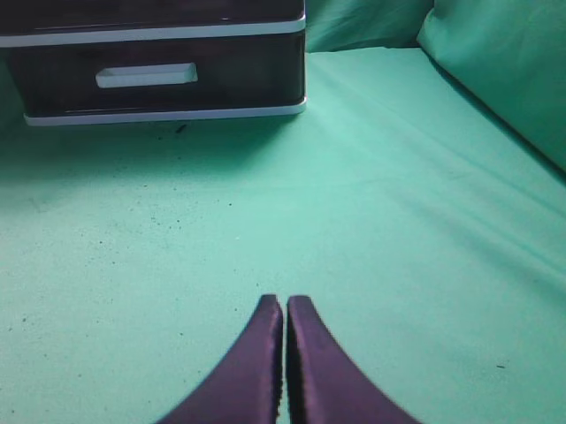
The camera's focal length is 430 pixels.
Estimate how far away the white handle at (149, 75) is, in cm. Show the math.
Real size ≈ 10.0 cm
Opposite edges: (95, 78), (196, 73)
Size in pixels = √((196 - 95)² + (78 - 73)²) = 101 px
Distance = focal length · real size / size in pixels = 430 · 10.0 / 101 = 42.6 cm
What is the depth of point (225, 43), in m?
0.442
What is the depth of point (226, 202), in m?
0.370
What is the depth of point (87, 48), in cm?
45.0
